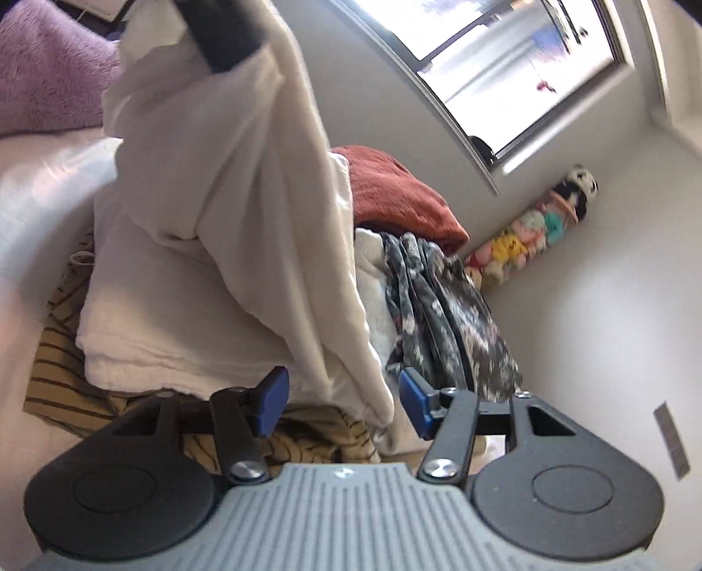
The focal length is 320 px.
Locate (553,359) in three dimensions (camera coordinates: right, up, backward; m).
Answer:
(1.175, -0.362, -1.552)

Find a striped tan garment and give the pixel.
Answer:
(66, 387)

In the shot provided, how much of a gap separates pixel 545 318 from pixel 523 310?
15.7cm

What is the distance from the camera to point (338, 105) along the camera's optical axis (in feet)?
4.005

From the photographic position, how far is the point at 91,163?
0.248 meters

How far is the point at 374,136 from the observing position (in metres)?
1.365

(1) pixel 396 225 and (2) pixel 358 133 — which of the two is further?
(2) pixel 358 133

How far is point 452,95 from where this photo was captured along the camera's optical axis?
230.7 centimetres

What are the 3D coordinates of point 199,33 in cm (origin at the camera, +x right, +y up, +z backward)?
(-4.4, 7.9, -6.7)

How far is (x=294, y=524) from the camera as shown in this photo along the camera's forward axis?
39 millimetres

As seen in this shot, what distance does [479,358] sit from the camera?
396mm

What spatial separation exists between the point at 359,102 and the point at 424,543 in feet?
4.813

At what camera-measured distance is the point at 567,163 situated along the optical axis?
161.0 centimetres

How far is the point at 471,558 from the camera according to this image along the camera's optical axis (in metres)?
0.031

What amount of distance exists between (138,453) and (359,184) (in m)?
0.470

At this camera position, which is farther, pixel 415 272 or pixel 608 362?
pixel 608 362

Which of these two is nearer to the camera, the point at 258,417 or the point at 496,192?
the point at 258,417

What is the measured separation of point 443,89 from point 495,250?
149.9 centimetres
